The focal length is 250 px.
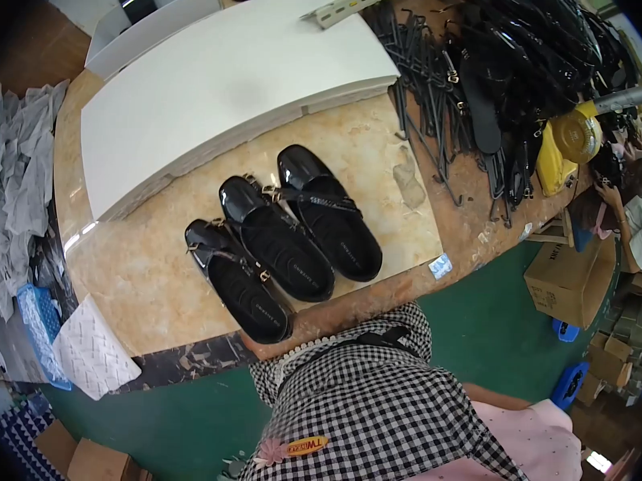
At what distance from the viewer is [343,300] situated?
396 millimetres

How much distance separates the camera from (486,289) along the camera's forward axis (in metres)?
1.195

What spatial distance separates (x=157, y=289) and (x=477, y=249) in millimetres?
608

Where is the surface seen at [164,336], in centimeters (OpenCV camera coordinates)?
(-30.2, 18.2, 37.6)

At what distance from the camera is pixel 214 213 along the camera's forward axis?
369 mm

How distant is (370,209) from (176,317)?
1.276 feet

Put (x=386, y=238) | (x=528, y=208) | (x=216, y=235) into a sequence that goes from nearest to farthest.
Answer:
(x=216, y=235) → (x=386, y=238) → (x=528, y=208)

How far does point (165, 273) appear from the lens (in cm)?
36.9

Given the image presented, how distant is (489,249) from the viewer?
0.413 metres

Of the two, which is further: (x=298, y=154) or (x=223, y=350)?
(x=223, y=350)

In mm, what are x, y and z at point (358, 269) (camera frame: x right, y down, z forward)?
(54, 43, 355)

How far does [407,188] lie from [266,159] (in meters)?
0.232

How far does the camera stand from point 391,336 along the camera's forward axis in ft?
1.306

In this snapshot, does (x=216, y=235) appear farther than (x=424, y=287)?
No

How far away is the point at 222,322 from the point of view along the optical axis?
386 mm

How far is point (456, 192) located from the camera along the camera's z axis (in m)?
0.398

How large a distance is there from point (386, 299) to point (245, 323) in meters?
0.234

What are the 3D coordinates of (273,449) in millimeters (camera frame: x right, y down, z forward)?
(-46, 194, 163)

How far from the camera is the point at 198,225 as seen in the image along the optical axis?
1.122 feet

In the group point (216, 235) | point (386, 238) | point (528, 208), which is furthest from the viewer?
point (528, 208)

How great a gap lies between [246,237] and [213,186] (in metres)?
0.104

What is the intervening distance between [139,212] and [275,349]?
34.9 cm

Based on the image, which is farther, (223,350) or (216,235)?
(223,350)
